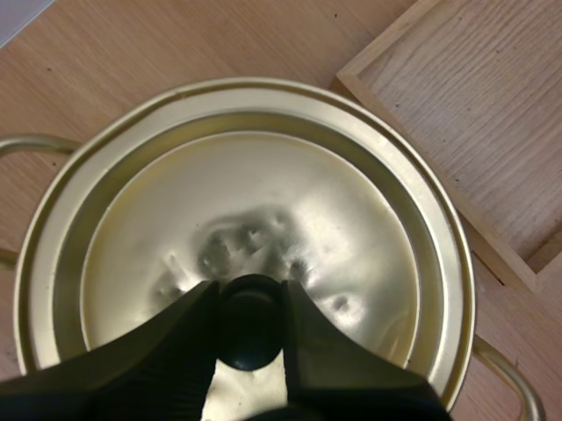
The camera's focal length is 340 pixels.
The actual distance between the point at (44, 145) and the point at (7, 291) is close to 12.8 cm.
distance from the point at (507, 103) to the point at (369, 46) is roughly 9.1 cm
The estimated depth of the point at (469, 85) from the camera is 19.8 cm.
